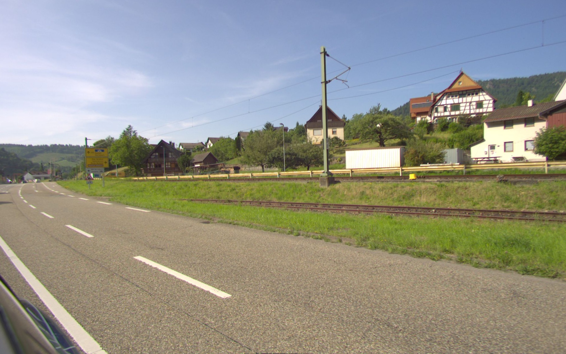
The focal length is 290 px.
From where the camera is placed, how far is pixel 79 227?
375 inches

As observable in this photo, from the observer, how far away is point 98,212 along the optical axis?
1429 cm

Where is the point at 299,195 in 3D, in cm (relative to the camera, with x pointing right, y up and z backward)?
(115, -105, -1656)

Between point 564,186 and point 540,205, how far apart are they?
140 cm

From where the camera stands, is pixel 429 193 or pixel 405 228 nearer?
pixel 405 228

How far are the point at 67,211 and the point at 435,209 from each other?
1713 centimetres

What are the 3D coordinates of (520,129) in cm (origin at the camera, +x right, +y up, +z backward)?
(2861, 539, -3482)

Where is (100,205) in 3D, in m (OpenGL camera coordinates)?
(-10.83, -1.76, -17.88)

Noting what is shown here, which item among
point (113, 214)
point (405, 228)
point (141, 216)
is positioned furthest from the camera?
point (113, 214)

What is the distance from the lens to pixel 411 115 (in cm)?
7536

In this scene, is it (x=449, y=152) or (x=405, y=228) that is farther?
(x=449, y=152)

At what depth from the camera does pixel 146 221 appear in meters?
10.9

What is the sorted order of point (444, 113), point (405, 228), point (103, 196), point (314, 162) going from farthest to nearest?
point (444, 113)
point (314, 162)
point (103, 196)
point (405, 228)

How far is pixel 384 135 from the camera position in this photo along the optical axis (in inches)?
1995

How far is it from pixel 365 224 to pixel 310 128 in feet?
209

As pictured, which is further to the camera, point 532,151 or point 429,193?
point 532,151

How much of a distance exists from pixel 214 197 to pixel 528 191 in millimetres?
16519

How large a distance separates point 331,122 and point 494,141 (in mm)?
36903

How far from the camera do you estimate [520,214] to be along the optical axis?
30.3 feet

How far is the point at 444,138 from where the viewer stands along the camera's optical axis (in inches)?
1981

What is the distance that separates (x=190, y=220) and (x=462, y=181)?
38.4 ft

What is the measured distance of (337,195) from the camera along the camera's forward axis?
1528 cm

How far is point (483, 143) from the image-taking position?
1486 inches
